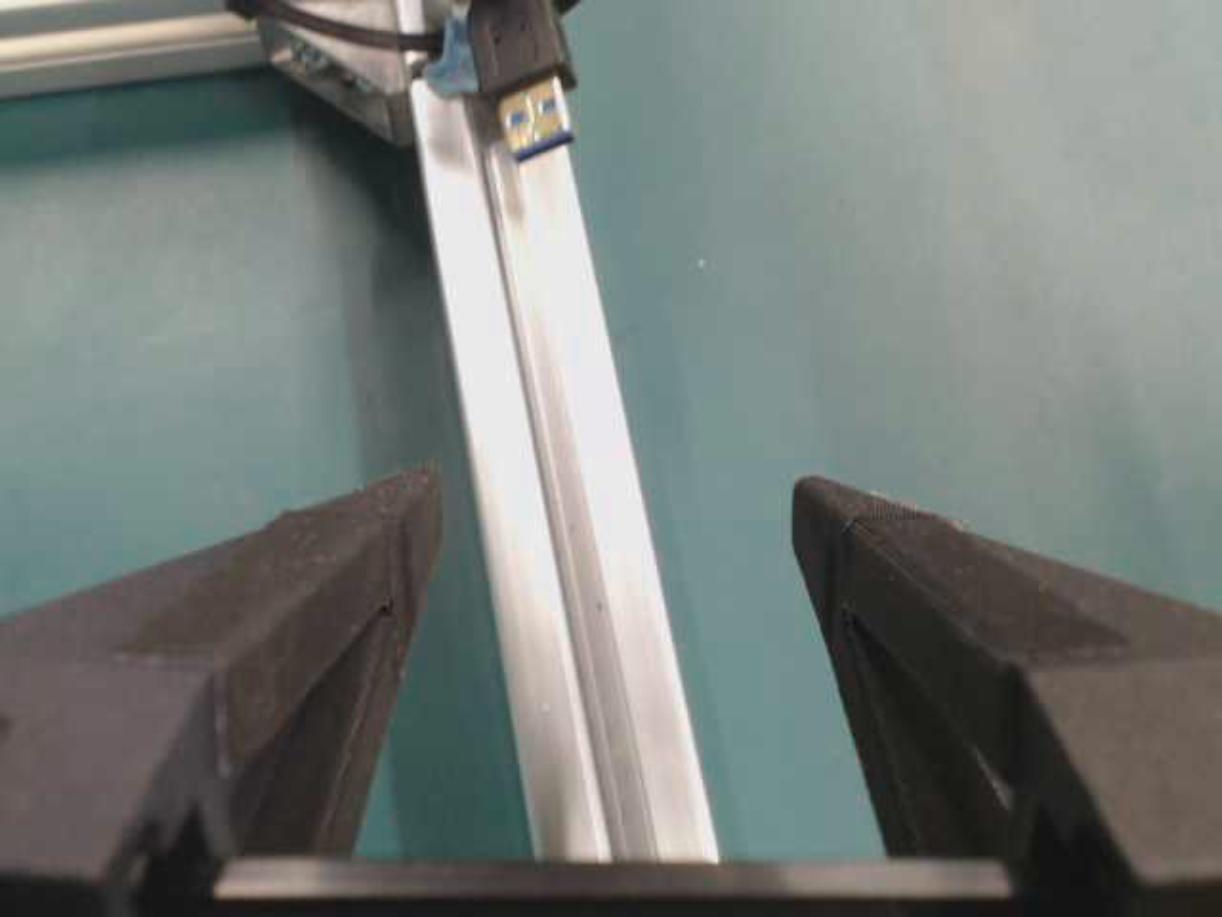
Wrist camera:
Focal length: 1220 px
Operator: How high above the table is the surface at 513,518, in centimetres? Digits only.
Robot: 3.0
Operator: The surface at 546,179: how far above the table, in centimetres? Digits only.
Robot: 2.9
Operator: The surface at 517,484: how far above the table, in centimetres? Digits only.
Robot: 2.9
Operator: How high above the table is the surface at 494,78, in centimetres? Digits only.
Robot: 5.6
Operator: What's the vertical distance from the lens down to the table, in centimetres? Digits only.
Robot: 23.2
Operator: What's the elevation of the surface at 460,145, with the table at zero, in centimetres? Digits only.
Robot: 2.8
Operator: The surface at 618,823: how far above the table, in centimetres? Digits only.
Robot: 2.4
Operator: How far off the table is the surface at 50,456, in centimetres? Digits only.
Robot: 0.0
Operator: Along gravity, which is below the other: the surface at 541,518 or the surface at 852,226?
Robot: surface at 852,226
